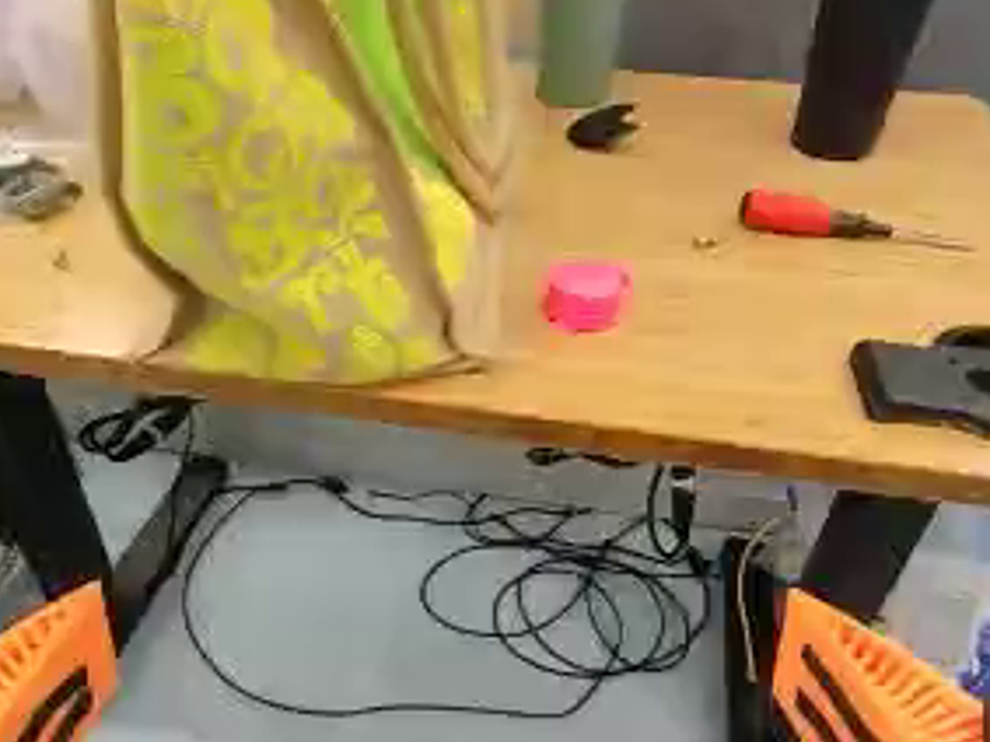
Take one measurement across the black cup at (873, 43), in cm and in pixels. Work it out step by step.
True span ~ 7.4 cm
Edge pixels: (816, 25), (906, 54)
Span in pixels = sqrt((906 - 816)**2 + (54 - 25)**2) = 95 px
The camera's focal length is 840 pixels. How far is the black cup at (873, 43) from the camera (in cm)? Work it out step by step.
Depth = focal length * true span / span in pixels = 840 * 7.4 / 95 = 65.4 cm
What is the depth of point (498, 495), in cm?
129.4
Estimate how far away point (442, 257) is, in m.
0.485
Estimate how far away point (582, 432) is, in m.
0.483
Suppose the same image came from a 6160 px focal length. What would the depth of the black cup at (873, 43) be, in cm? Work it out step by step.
Depth = focal length * true span / span in pixels = 6160 * 7.4 / 95 = 479.8 cm
